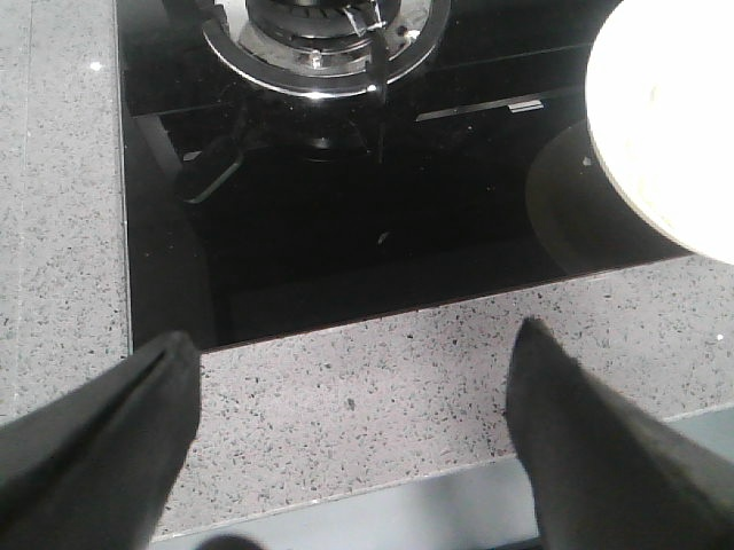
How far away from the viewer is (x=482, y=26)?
40.7 cm

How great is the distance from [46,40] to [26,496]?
0.42 meters

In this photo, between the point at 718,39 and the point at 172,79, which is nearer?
the point at 718,39

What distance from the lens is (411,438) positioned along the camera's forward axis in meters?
0.29

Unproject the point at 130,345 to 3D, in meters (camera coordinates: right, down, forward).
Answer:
(-0.128, 0.050, 0.307)

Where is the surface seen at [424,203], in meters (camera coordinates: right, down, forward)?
(0.035, -0.030, 0.345)

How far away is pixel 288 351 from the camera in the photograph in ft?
1.00

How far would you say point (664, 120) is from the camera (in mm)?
329

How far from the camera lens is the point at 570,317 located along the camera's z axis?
319 mm

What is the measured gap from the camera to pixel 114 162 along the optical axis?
357 mm

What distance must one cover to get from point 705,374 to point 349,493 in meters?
0.20

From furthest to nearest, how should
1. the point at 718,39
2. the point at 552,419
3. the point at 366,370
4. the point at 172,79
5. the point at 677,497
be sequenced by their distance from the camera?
the point at 172,79
the point at 718,39
the point at 366,370
the point at 552,419
the point at 677,497

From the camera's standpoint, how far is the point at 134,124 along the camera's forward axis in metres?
0.37

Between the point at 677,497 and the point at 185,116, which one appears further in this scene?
the point at 185,116

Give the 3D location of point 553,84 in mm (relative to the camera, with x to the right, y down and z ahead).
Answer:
(126, -114, 385)

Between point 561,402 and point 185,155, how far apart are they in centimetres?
31.3

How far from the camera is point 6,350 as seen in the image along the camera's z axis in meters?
0.31

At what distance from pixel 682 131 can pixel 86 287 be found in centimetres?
35.2

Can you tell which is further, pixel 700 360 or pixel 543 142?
pixel 543 142

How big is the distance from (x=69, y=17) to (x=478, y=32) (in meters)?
0.29

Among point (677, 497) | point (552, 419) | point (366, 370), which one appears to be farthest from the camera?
point (366, 370)

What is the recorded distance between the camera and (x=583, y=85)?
38.6 cm

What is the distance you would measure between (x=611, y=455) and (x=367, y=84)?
328 mm
